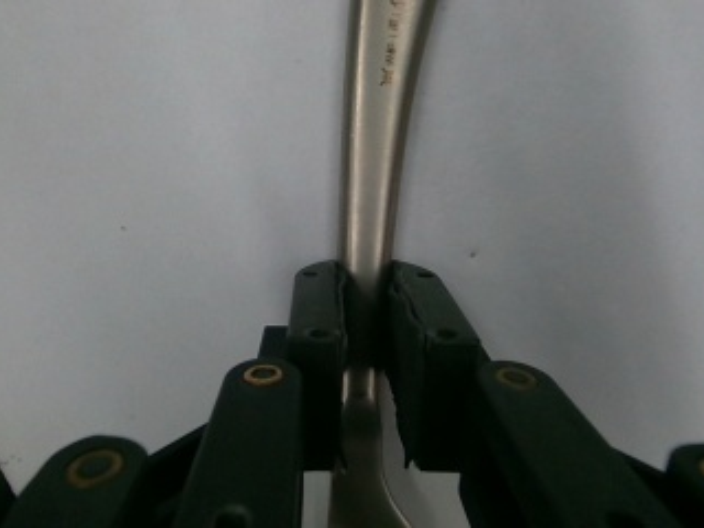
In this image, pixel 599,60 is behind the handle at 377,133 by roughly 23 mm.
Pixel 313,256 is at a depth of 101 mm.
The scene depth at pixel 570,300 is 112 mm.
The scene depth at pixel 546,45 is 104 mm.
The distance of pixel 412,210 from the handle at 377,133 is about 23 mm.
The distance between the lens and pixel 388,135 is 84 mm.
Measured point to point, pixel 313,256 and pixel 599,60 are 74 mm apart.
The straight-line distance between pixel 570,300 and pixel 115,60 is 112 mm.
